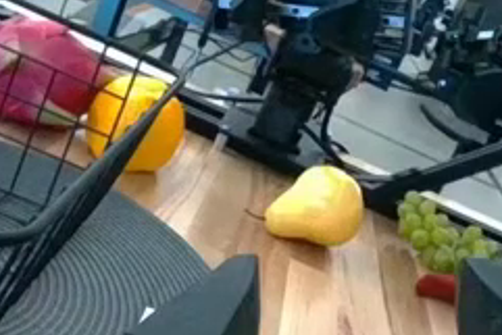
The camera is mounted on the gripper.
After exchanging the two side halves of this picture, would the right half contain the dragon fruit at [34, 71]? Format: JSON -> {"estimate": "yes"}
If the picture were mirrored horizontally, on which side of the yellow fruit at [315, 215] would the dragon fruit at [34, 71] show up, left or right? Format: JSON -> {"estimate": "right"}
